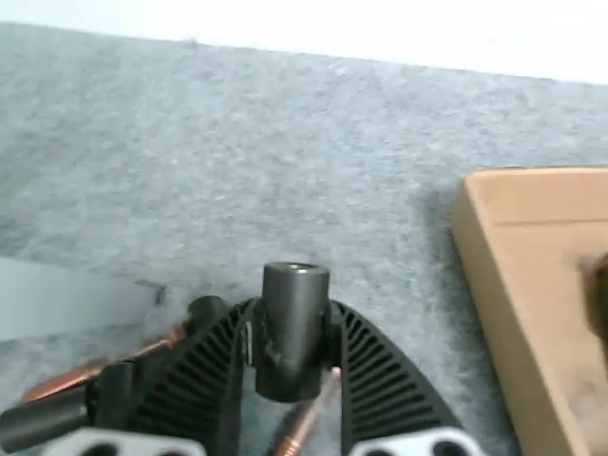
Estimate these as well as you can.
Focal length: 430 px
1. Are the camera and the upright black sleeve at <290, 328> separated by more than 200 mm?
no
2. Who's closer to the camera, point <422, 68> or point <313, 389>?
point <313, 389>
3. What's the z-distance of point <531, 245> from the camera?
247 mm
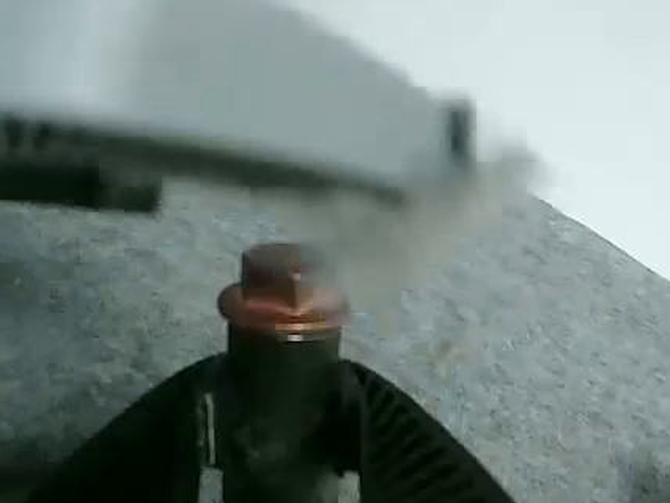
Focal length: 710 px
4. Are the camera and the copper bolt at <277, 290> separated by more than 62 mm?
yes
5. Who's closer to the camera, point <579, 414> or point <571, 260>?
point <579, 414>
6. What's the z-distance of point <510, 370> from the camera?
325 mm
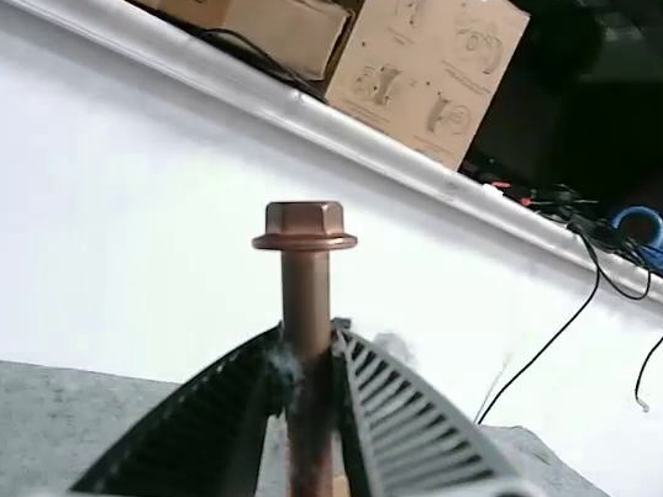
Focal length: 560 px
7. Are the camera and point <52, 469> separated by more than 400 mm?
no
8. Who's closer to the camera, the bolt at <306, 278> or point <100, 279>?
the bolt at <306, 278>
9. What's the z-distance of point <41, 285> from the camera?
399 mm
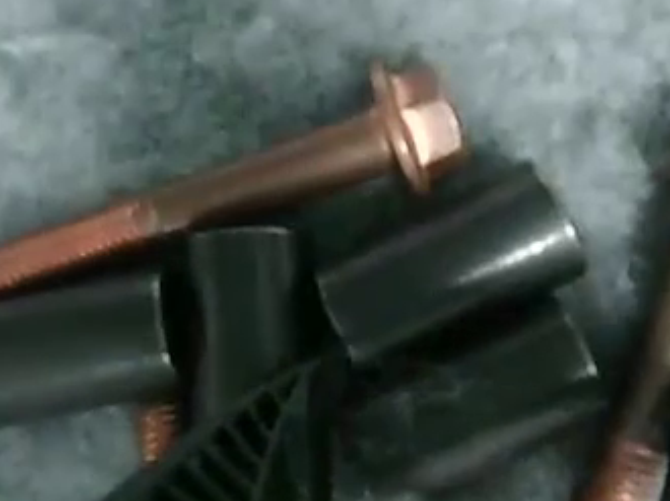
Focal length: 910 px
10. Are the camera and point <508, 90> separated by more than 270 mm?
no
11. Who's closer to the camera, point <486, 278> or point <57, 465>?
point <486, 278>
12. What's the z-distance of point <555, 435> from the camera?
119 mm
